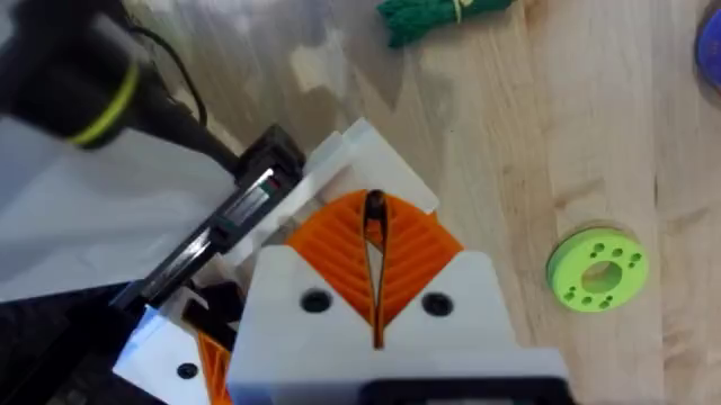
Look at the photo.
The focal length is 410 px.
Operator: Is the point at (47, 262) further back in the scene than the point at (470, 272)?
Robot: No.
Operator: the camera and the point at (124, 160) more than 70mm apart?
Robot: Yes.
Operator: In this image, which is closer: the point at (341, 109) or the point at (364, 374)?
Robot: point at (364, 374)
